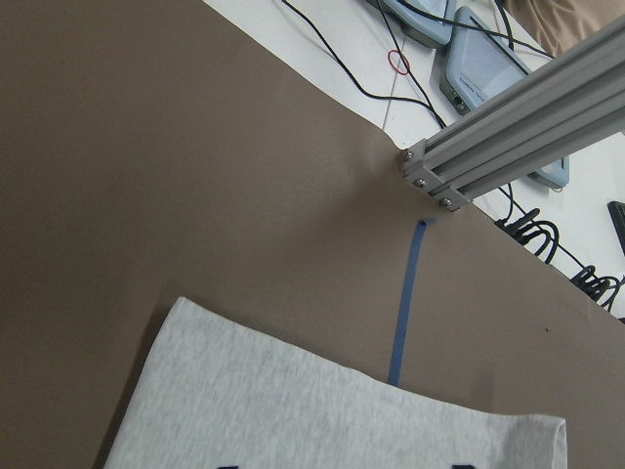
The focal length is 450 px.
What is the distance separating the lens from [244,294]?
0.276 meters

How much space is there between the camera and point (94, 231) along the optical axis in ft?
0.784

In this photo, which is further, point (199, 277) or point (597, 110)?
point (597, 110)

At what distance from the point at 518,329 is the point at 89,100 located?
39.8 cm

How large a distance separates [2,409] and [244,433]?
0.378 ft

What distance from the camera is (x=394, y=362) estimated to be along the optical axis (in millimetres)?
326

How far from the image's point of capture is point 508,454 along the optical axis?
0.357 meters

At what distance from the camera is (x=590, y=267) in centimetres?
64.0

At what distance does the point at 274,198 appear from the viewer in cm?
31.4

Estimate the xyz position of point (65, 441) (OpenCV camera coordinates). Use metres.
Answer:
(-0.110, 0.091, 0.202)

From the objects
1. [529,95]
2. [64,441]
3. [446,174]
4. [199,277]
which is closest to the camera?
[64,441]

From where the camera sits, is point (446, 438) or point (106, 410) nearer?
point (106, 410)

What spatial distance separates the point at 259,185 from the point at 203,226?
0.177 ft

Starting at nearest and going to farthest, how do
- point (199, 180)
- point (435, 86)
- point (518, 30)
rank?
point (199, 180) → point (435, 86) → point (518, 30)

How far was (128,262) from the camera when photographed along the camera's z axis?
244mm

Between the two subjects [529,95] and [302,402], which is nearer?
[302,402]

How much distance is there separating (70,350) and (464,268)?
1.048 ft

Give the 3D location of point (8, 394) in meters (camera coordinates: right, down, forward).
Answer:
(-0.132, 0.068, 0.195)

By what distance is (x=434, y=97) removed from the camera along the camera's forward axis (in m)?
0.680

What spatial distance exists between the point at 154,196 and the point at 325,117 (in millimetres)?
165

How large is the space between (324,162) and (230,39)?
0.377ft

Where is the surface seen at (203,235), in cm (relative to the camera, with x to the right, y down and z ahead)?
(-6.6, -0.1, 27.4)

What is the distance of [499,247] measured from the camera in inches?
17.85
